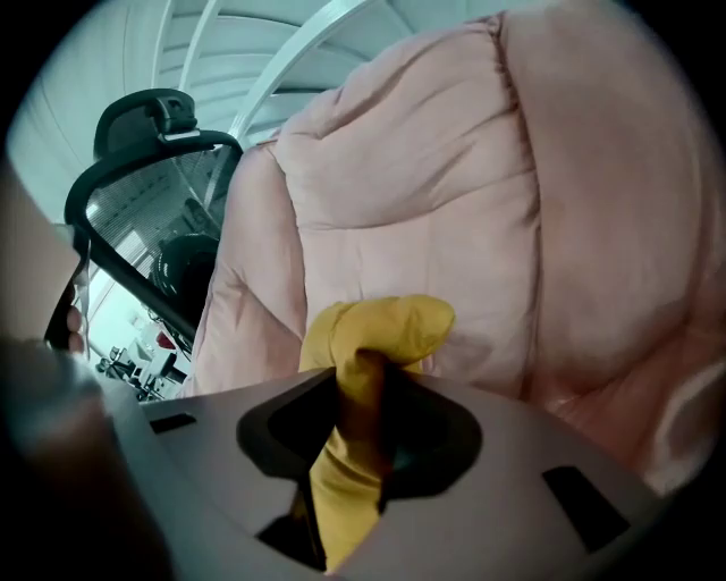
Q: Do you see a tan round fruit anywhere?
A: no
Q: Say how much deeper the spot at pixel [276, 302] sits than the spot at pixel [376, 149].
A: The gap is 0.138 m.
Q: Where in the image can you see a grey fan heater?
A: I can't find the grey fan heater in this picture.
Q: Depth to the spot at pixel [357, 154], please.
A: 0.170 m from the camera.
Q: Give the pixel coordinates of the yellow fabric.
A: [380, 330]
